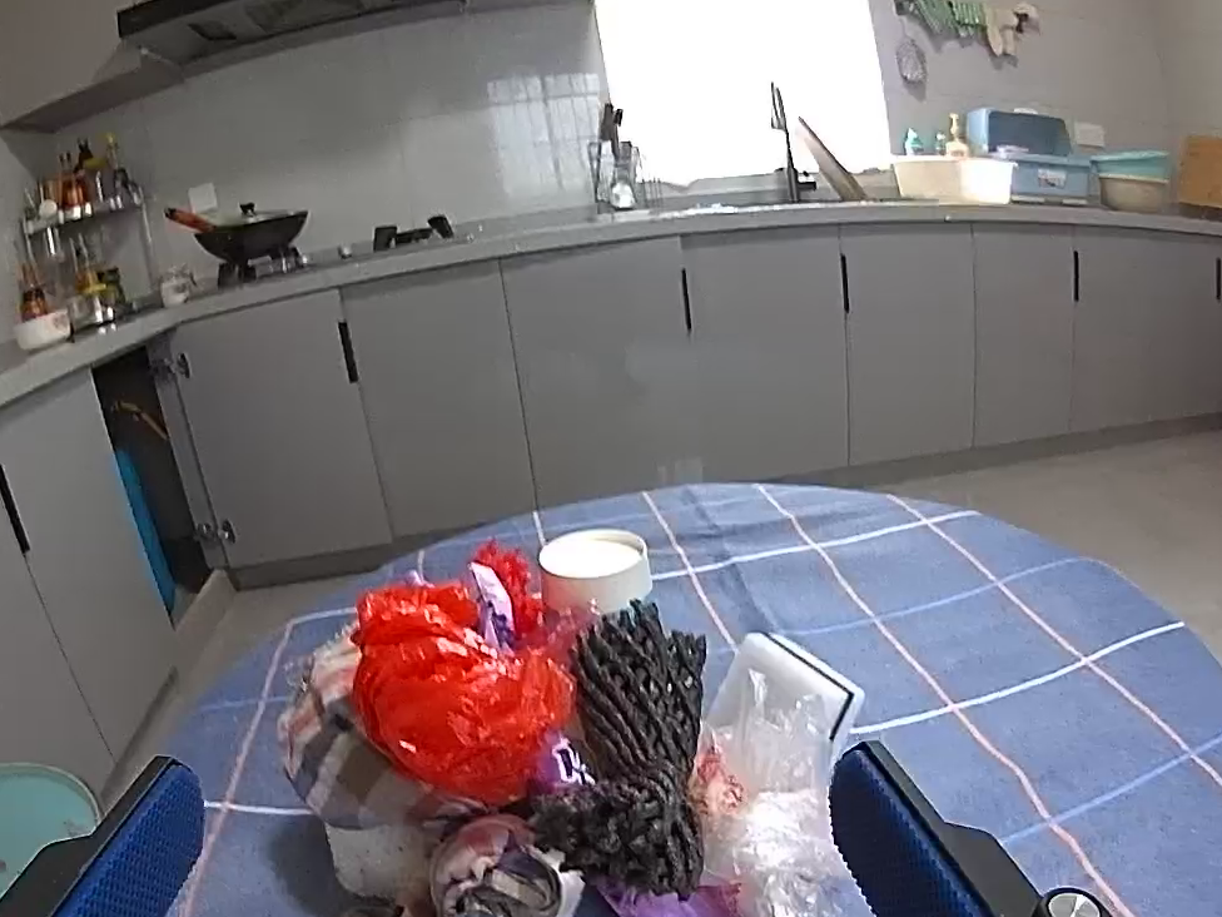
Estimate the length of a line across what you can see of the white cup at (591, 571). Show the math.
Actual size ≈ 5.0 cm
Endpoints: (544, 573), (650, 569)
Size in pixels = √((650 − 544)² + (573 − 569)²) = 106 px
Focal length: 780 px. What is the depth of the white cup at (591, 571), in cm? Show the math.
Distance = focal length × actual size ÷ size in pixels = 780 × 5.0 ÷ 106 = 36.8 cm
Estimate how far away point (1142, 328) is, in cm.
179.4
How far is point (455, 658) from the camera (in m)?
0.242
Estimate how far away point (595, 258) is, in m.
1.715
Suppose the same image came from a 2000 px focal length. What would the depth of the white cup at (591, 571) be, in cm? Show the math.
Distance = focal length × actual size ÷ size in pixels = 2000 × 5.0 ÷ 106 = 94.3 cm
